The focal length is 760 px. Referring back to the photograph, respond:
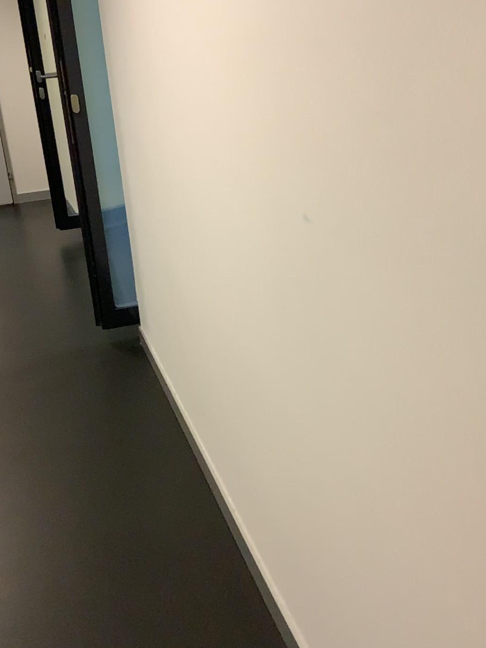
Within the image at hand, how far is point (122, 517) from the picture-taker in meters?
2.26

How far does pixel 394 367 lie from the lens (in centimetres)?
104

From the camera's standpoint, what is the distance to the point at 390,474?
111 centimetres

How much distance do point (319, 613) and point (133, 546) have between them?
2.46ft

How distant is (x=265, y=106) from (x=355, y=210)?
1.21 ft

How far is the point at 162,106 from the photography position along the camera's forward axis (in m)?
2.14

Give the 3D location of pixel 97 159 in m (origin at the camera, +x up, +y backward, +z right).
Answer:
(0.68, -3.14, -0.60)

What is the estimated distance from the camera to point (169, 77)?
6.52 ft

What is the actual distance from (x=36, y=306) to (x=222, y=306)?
90.3 inches

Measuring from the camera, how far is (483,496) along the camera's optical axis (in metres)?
0.87

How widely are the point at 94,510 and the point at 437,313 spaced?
65.1 inches

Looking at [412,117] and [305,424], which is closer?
[412,117]

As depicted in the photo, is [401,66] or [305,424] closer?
[401,66]

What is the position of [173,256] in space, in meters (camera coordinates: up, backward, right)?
(0.21, -2.34, -0.22)

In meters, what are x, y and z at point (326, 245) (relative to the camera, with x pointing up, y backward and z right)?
(0.12, -1.19, 0.13)

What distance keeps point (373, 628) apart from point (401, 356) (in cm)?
54

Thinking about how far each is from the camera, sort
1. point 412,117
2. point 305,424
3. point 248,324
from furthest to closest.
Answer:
point 248,324 → point 305,424 → point 412,117

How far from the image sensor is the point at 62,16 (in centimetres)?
292

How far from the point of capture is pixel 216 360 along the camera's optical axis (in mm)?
2030

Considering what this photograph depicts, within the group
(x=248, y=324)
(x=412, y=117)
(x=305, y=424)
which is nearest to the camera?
(x=412, y=117)

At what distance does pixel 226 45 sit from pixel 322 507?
0.90m

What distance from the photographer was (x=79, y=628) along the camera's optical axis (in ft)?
6.11
